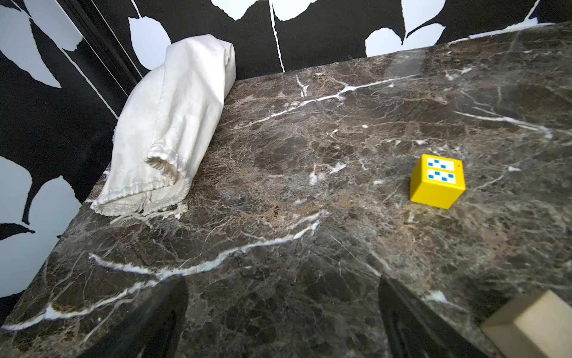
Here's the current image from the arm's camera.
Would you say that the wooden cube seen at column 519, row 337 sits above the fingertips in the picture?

No

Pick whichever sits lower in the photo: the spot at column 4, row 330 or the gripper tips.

The spot at column 4, row 330

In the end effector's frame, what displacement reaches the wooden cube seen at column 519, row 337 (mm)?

Right by 117 mm, down by 24 mm, back by 8 mm

